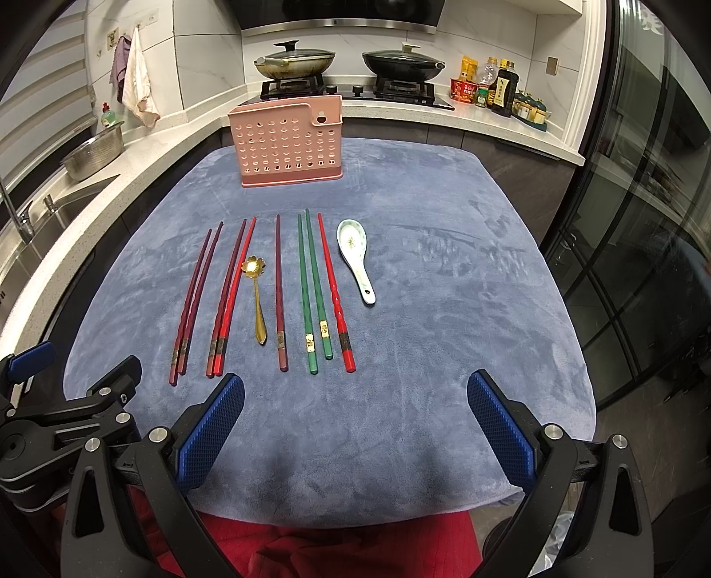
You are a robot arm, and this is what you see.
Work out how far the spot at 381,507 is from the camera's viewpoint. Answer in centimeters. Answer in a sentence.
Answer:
From the lens, the spot at 381,507 is about 17.0 centimeters away.
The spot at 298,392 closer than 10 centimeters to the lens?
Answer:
No.
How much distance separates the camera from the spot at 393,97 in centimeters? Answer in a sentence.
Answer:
By my estimate, the spot at 393,97 is 78.0 centimeters from the camera.
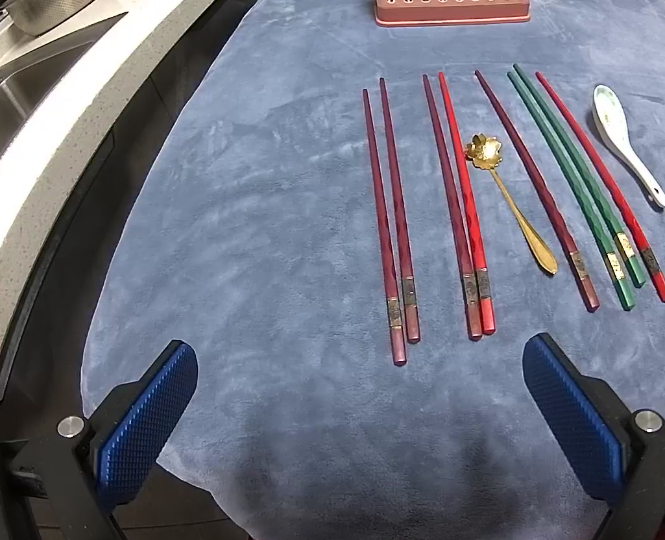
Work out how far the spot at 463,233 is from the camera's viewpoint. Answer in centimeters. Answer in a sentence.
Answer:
From the lens, the spot at 463,233 is about 24.6 centimeters away.
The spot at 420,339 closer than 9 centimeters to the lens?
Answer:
No.
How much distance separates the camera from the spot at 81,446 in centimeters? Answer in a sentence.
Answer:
By my estimate, the spot at 81,446 is 6.6 centimeters from the camera.
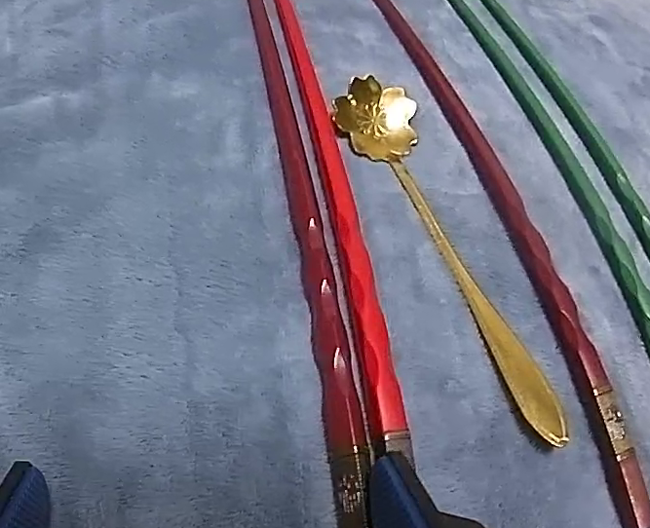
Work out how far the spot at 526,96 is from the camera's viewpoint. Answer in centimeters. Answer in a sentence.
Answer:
From the lens, the spot at 526,96 is about 21.2 centimeters away.
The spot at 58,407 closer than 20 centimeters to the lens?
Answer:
Yes.
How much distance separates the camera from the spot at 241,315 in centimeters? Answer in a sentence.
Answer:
By my estimate, the spot at 241,315 is 14.5 centimeters from the camera.
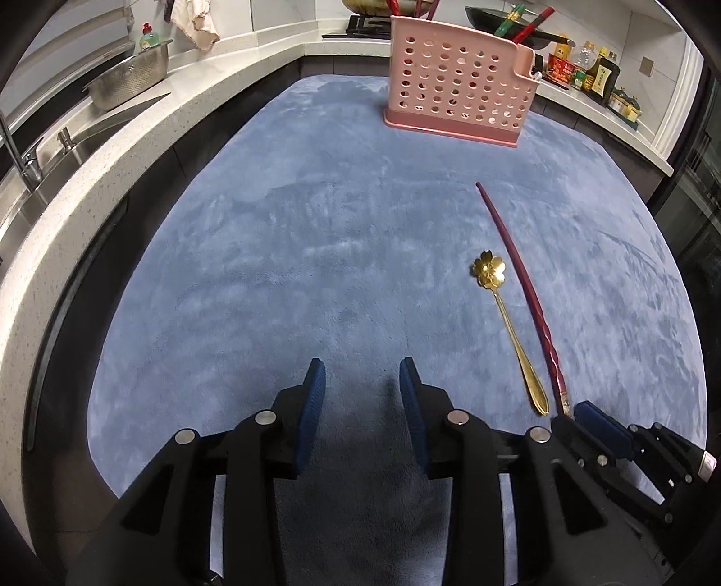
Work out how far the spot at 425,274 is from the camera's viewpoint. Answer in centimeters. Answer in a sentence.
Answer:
From the lens, the spot at 425,274 is about 18.8 centimeters away.
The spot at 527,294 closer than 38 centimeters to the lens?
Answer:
Yes.
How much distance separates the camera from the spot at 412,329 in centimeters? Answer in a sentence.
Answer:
By my estimate, the spot at 412,329 is 16.8 centimeters from the camera.
